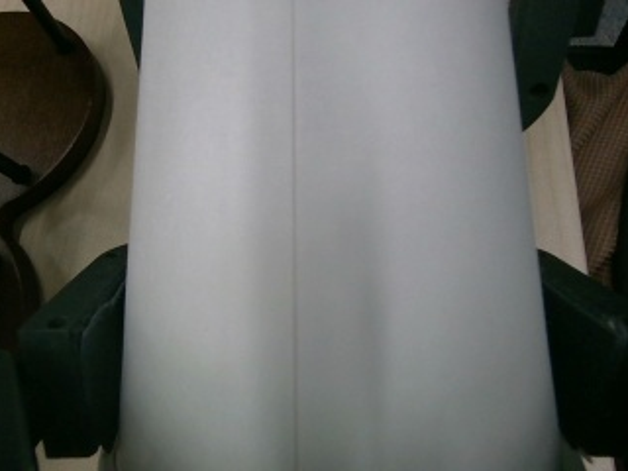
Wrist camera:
The camera sees the spot at column 93, row 214 at a depth of 167 millimeters.
The spot at column 59, row 118 sits 170 millimeters from the camera.
Relative to the camera, the spot at column 171, row 122 sits at a depth of 61 millimeters.
Between the spot at column 124, row 169 and the spot at column 4, row 340, the one that lies farther from the camera is the spot at column 124, row 169.
From the viewpoint of this photo, the spot at column 48, row 256 is 162 millimeters away.
Relative to the camera, the spot at column 85, row 185 sits at a depth of 172 millimeters.
As the crow flies, the spot at column 124, row 169 to the spot at column 85, row 185 is 18 millimeters.
